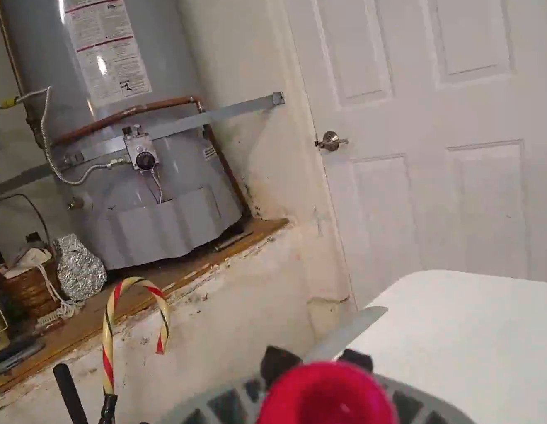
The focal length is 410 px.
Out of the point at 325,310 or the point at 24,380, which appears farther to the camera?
the point at 325,310

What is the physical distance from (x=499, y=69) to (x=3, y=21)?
4.937ft

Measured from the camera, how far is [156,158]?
4.186ft

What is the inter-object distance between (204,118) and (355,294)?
891mm

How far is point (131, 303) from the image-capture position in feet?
3.854

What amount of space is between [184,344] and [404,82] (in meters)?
1.046

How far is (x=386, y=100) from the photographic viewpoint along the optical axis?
126.1cm

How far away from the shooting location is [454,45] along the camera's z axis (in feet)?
3.526

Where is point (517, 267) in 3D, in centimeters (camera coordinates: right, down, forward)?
(74.3, 15.9, 113.5)

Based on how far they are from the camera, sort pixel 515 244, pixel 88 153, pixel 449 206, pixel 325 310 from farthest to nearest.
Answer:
1. pixel 325 310
2. pixel 88 153
3. pixel 449 206
4. pixel 515 244

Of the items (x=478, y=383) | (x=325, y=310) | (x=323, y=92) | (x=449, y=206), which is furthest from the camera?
(x=325, y=310)

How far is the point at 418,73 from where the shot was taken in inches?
45.95

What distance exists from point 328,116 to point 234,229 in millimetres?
598

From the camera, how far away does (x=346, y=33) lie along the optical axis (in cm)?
127.3

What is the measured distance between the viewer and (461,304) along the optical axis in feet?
1.345

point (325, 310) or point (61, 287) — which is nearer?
point (61, 287)

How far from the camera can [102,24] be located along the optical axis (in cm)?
126.1

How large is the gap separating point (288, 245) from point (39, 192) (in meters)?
0.966

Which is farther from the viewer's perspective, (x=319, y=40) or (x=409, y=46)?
(x=319, y=40)

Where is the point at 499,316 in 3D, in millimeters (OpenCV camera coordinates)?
(224, 101, 368)

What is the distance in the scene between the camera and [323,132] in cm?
145.4

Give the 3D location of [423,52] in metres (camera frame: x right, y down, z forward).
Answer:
(0.422, -0.466, 1.136)

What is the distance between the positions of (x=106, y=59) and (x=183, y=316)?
0.830 meters
